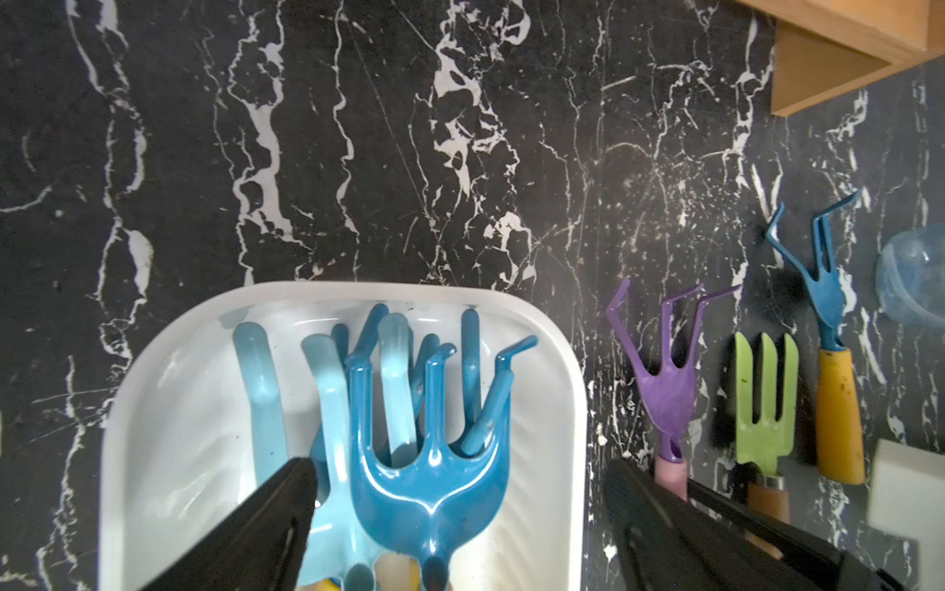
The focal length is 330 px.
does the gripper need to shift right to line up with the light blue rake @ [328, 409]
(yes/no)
no
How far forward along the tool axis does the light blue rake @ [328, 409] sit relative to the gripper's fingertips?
30 mm
